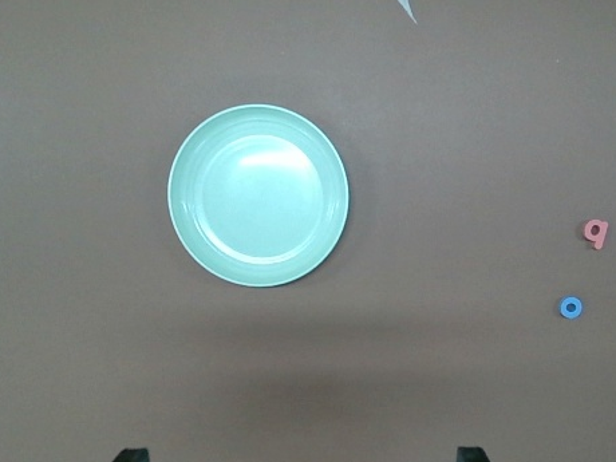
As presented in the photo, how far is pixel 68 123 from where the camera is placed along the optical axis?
0.605 metres

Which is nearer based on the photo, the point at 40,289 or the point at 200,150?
the point at 200,150

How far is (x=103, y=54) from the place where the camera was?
1.963 feet

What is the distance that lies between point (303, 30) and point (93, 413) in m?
0.509

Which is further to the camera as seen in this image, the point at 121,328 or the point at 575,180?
the point at 121,328

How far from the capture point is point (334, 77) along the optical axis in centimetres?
58.4

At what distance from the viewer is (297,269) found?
585 mm

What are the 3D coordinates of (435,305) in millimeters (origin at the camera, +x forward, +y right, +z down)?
(591, 149, 87)

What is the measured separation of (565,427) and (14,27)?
30.78 inches

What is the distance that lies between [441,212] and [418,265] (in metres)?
0.066

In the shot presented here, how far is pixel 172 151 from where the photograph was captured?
600 millimetres

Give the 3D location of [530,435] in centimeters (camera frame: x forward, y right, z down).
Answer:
(59.2, 26.8, 24.6)

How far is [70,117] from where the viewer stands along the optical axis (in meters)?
0.605

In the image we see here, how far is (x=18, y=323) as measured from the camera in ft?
2.047

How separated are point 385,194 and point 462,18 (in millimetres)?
209

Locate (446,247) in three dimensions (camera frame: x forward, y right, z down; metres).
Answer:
(0.586, 0.159, 0.019)

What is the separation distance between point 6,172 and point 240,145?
0.272 metres

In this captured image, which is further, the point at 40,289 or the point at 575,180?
the point at 40,289

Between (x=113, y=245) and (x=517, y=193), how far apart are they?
0.467 m

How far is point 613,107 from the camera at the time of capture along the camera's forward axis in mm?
566

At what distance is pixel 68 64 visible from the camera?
0.601 m
